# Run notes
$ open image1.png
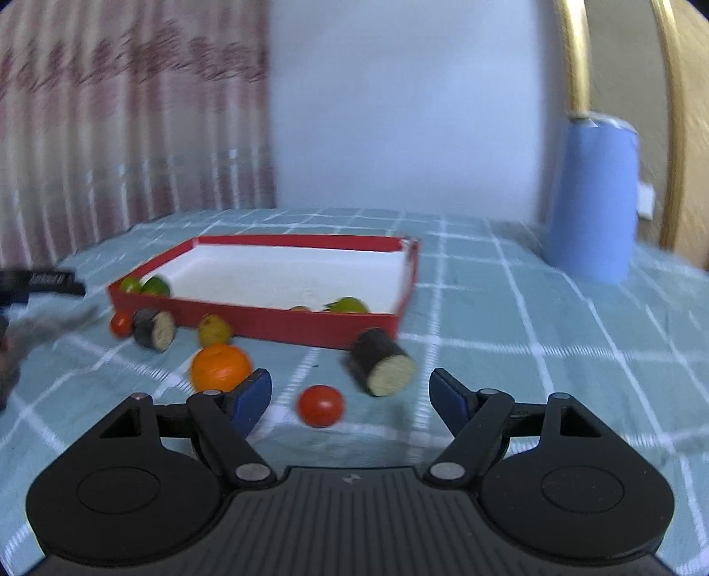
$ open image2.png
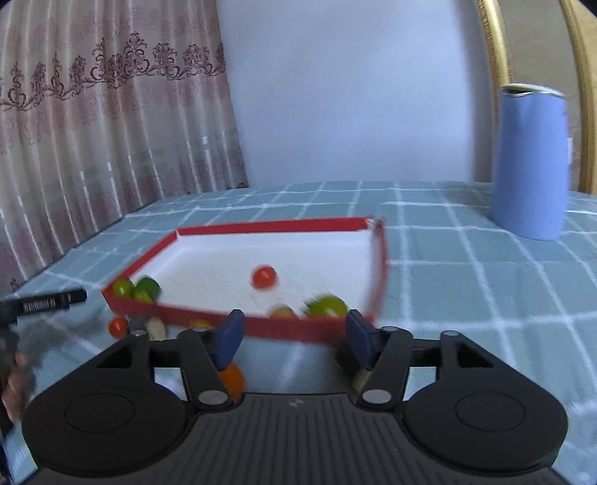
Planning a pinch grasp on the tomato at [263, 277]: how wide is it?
From the image, the width of the tomato at [263, 277] is estimated at 0.030 m.
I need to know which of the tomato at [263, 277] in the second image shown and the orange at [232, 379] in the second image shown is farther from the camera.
Of the tomato at [263, 277] in the second image shown and the orange at [232, 379] in the second image shown, the more distant from the viewpoint is the tomato.
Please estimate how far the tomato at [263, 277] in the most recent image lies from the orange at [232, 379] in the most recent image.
The Euclidean distance from the tomato at [263, 277] in the most recent image to the orange at [232, 379] in the most recent image measures 0.141 m.
